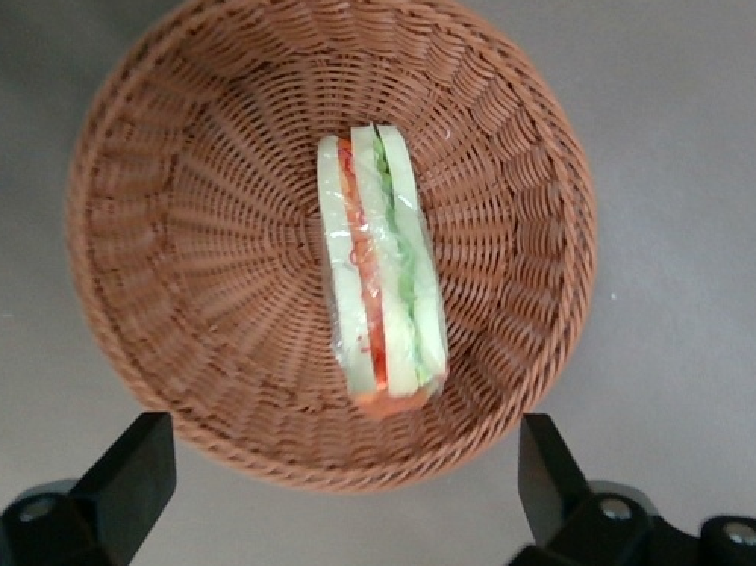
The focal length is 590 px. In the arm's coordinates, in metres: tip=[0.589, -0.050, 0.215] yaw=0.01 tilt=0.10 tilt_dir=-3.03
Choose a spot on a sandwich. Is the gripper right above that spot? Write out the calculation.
Sandwich: pixel (384, 268)
Spot straight below the gripper: (387, 311)
Gap right in the image ≈ -0.003 m
Gap up in the image ≈ 0.016 m
Image right, in the arm's axes = (cos(yaw), sin(yaw)) = (cos(0.01), sin(0.01)) = (1.000, 0.010)
Image up, in the arm's axes = (-sin(yaw), cos(yaw)) = (-0.010, 1.000)
Move = gap right × image right + gap up × image up = -0.003 × (1.000, 0.010) + 0.016 × (-0.010, 1.000) = (-0.003, 0.016) m
New position = tip + move = (0.589, -0.050) + (-0.003, 0.016) = (0.586, -0.034) m
Length of the move = √((-0.003)² + 0.016²) = 0.016 m
Lined up (within 0.02 m)? 0.016 < 0.02, so yes
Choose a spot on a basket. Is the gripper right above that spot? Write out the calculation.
Basket: pixel (196, 165)
Spot straight below the gripper: (387, 311)
Gap right in the image ≈ -0.125 m
Gap up in the image ≈ 0.060 m
Image right, in the arm's axes = (cos(yaw), sin(yaw)) = (cos(0.01), sin(0.01)) = (1.000, 0.010)
Image up, in the arm's axes = (-sin(yaw), cos(yaw)) = (-0.010, 1.000)
Move = gap right × image right + gap up × image up = -0.125 × (1.000, 0.010) + 0.060 × (-0.010, 1.000) = (-0.126, 0.059) m
New position = tip + move = (0.589, -0.050) + (-0.126, 0.059) = (0.463, 0.009) m
Length of the move = √((-0.126)² + 0.059²) = 0.139 m
Lined up (within 0.02 m)? 0.139 ≥ 0.02, so no
